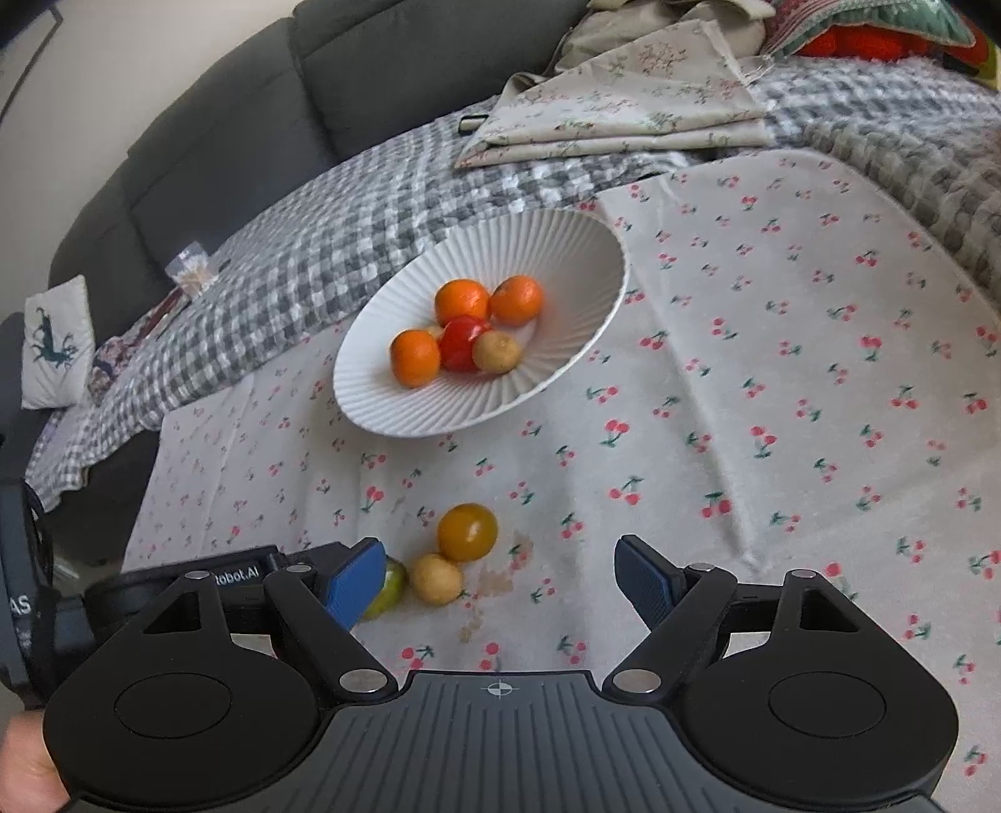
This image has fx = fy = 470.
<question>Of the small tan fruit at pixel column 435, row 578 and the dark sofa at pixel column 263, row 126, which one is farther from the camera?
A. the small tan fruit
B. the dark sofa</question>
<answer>B. the dark sofa</answer>
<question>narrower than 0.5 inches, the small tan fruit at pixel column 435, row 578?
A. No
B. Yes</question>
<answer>A. No</answer>
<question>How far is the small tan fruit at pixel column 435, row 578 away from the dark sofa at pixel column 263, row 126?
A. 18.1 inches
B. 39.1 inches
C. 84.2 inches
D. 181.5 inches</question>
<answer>B. 39.1 inches</answer>
